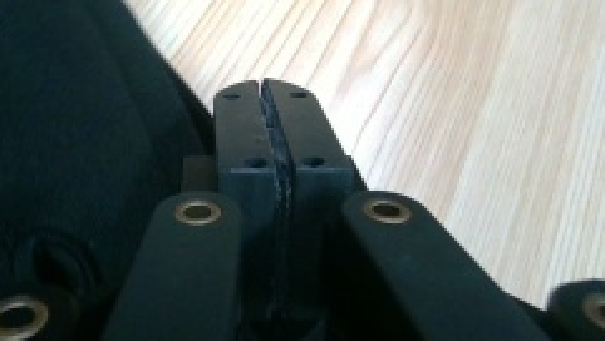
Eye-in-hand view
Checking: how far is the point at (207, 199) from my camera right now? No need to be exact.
8 centimetres.
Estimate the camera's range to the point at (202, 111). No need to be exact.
11 centimetres.
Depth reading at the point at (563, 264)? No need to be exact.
15 centimetres.
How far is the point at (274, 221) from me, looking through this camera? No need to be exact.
9 centimetres.
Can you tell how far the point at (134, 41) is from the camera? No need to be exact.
10 centimetres.
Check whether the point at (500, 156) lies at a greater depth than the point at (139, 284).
Yes.
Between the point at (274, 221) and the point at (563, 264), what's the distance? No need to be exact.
10 centimetres.
